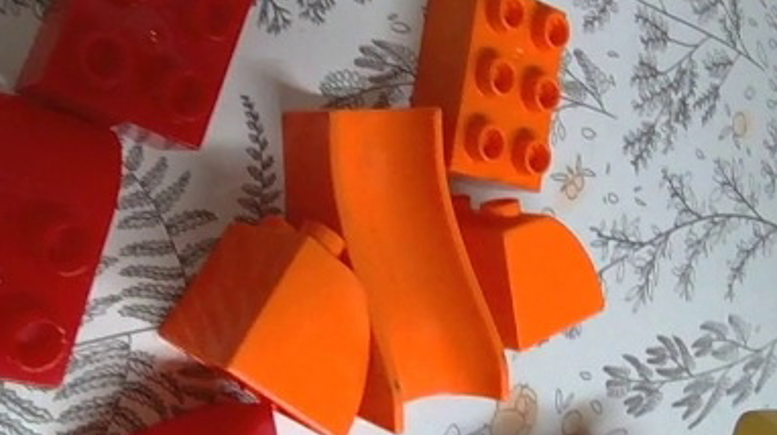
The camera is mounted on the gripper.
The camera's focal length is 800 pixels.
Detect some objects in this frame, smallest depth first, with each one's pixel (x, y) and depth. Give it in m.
- orange curved slide block: [375, 177]; 0.175 m
- orange toy block: [535, 277]; 0.183 m

